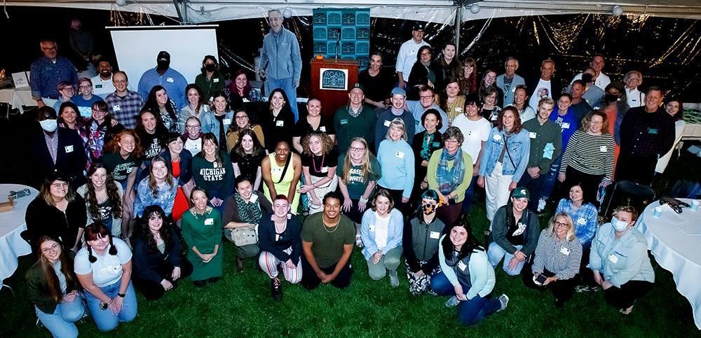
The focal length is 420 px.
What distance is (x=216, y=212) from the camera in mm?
4137

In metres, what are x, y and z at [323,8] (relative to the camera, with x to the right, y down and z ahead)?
(-0.48, -2.88, 7.46)

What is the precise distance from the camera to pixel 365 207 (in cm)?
476

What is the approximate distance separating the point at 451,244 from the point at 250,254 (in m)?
2.08

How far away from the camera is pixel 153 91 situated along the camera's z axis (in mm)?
5070

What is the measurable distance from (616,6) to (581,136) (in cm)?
397

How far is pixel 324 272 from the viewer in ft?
13.8

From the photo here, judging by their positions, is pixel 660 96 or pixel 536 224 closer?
pixel 536 224

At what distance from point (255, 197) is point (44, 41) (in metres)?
4.17

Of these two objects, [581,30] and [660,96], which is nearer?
[660,96]

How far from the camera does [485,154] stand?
15.8 feet

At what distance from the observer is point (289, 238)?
4039mm

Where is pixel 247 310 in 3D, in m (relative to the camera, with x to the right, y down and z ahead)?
(-0.99, 1.35, 3.97)

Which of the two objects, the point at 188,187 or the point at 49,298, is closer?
the point at 49,298

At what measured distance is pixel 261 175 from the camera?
4.68m

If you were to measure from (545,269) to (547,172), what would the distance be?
150 centimetres

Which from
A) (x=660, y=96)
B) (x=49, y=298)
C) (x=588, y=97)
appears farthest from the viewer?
(x=588, y=97)

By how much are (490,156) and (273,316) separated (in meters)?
2.92

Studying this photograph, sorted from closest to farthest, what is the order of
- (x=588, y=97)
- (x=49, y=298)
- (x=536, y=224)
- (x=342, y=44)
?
1. (x=49, y=298)
2. (x=536, y=224)
3. (x=588, y=97)
4. (x=342, y=44)

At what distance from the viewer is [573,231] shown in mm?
3865

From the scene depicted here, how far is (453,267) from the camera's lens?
385 cm

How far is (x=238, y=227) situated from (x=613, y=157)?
4.24m

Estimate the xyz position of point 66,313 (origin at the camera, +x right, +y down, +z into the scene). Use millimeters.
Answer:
(-2419, 1235, 3541)
